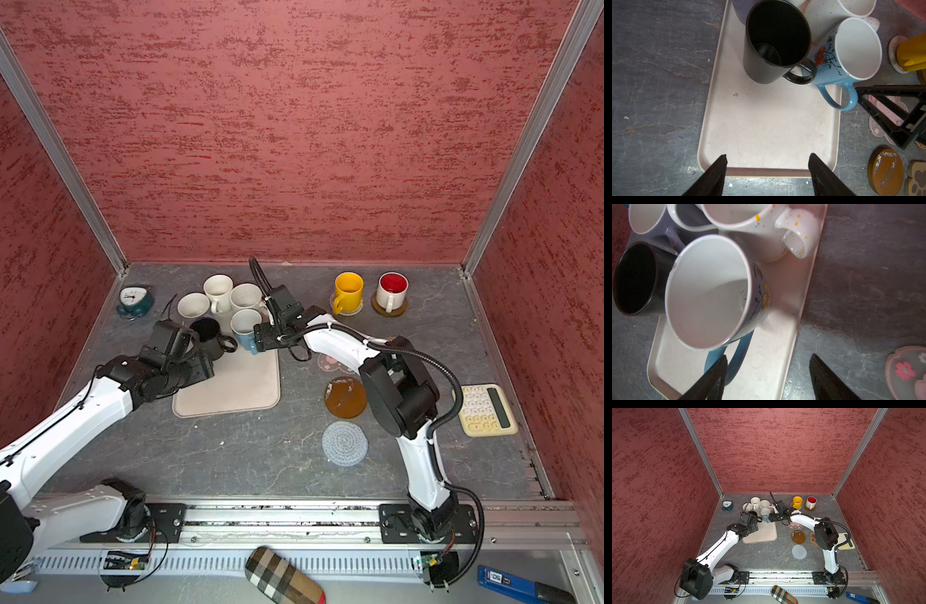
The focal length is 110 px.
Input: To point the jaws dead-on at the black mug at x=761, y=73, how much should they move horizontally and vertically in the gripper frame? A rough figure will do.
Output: Left: 7 mm; up: 46 mm
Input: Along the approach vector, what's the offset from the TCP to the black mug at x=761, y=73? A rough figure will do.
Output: Approx. 94 mm
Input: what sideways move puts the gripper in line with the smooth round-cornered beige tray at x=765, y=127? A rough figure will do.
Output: Left: 3 mm
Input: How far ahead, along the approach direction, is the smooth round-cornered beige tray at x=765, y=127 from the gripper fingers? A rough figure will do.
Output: Approx. 106 mm
